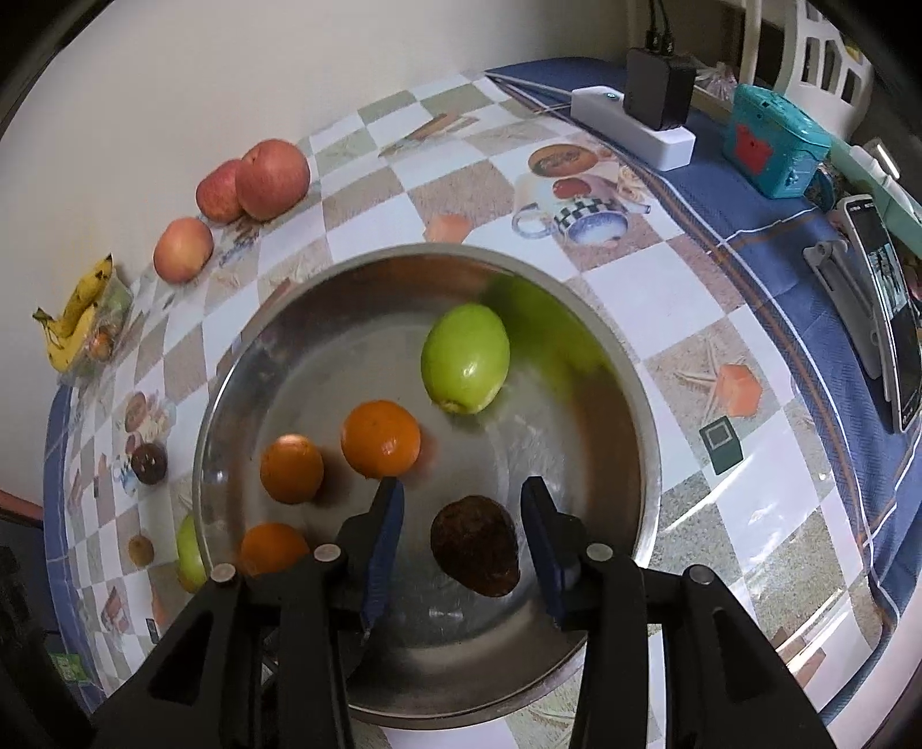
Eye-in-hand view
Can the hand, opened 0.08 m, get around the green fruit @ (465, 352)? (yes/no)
Yes
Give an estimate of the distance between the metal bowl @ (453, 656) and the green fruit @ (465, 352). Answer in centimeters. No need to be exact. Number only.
13
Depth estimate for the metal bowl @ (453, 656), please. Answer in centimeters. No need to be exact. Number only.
13
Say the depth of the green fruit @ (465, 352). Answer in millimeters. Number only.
140
